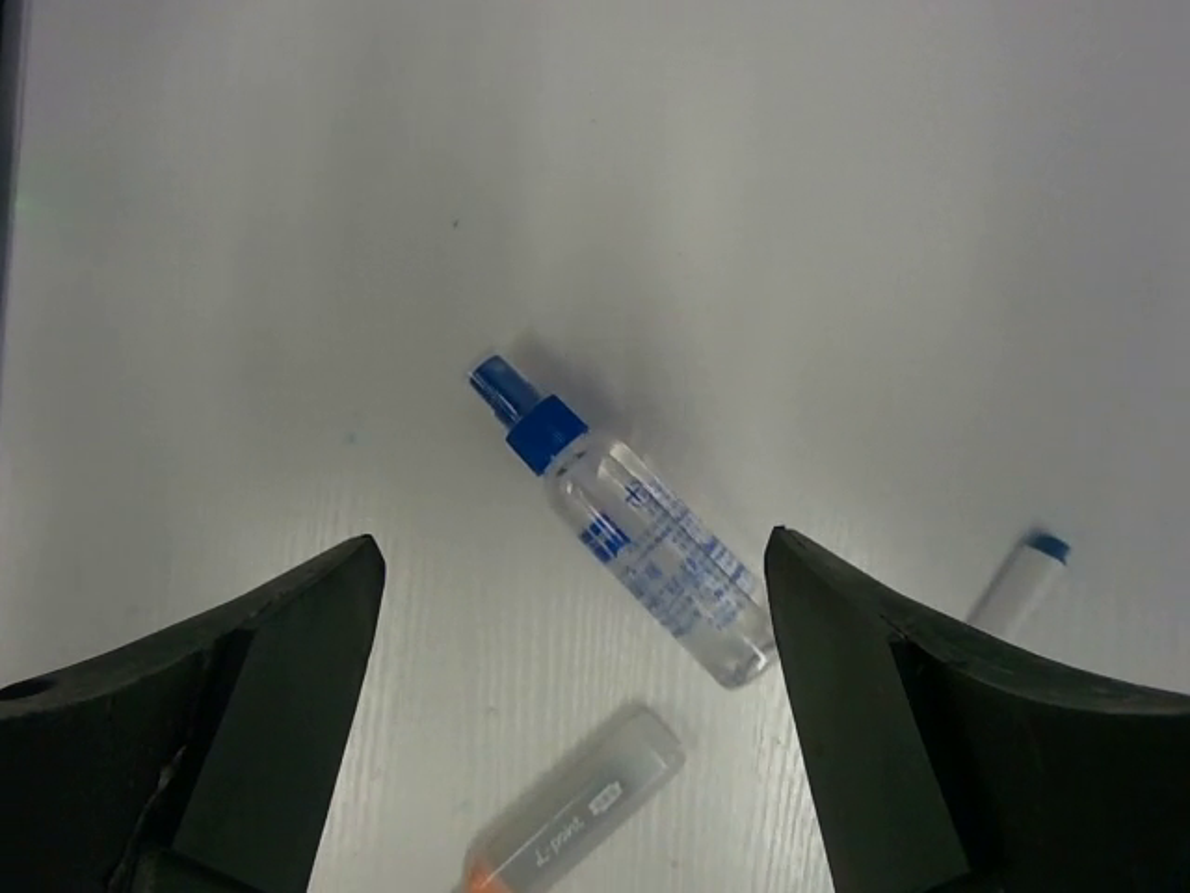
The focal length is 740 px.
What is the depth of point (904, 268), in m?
0.245
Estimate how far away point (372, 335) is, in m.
0.259
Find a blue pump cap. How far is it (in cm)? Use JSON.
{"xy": [543, 426], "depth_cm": 22.9}
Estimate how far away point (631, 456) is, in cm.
23.9
